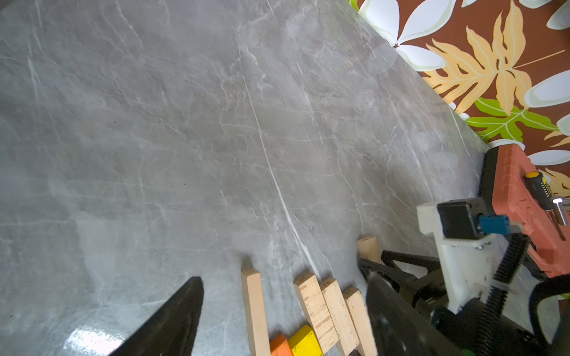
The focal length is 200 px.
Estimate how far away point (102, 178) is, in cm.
18.4
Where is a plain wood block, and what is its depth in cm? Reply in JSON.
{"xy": [353, 295], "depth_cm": 25.3}
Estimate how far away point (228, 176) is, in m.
0.23
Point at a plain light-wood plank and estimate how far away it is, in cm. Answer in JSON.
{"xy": [369, 247], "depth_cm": 28.7}
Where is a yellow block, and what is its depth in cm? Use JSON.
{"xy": [303, 343], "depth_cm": 21.5}
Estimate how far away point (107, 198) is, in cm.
18.3
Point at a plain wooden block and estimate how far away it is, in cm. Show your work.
Location: (307, 288)
Edges: (305, 316), (327, 308)
Size in the image = sqrt((327 - 305)^2 + (316 - 308)^2) = 23 px
Physical size: about 2.8 cm
Depth = focal length * physical size / size in the image = 200 * 2.8 / 23 = 24.3 cm
